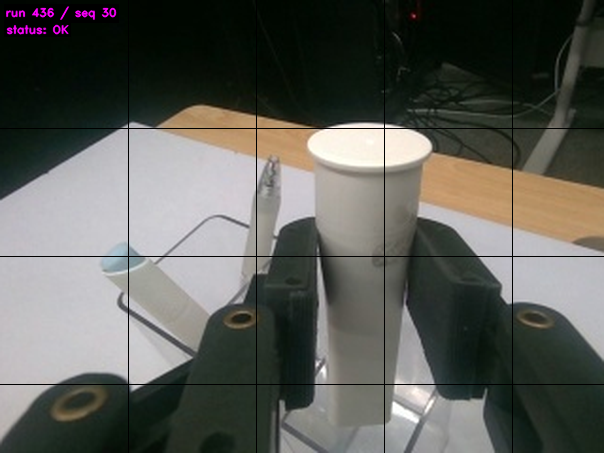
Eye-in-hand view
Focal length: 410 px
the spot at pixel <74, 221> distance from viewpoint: 16 inches
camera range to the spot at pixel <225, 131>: 21 inches
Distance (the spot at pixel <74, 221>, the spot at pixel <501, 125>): 66 inches
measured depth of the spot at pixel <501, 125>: 65 inches
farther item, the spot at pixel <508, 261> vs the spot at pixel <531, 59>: The spot at pixel <531, 59>
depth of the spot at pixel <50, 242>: 15 inches
